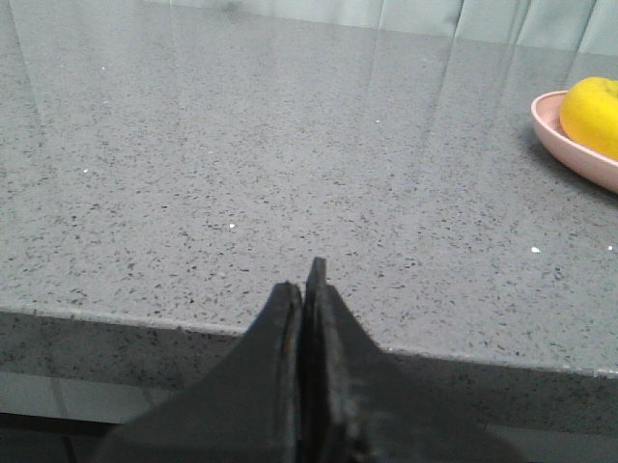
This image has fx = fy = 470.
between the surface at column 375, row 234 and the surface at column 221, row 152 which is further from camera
the surface at column 221, row 152
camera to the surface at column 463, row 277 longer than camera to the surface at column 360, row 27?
no
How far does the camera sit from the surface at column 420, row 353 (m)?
0.182 m
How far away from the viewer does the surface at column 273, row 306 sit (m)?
0.105 m
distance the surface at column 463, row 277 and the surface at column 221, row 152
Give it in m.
0.173 m
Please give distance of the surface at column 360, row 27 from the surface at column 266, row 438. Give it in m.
0.742 m
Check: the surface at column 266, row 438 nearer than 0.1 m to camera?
yes
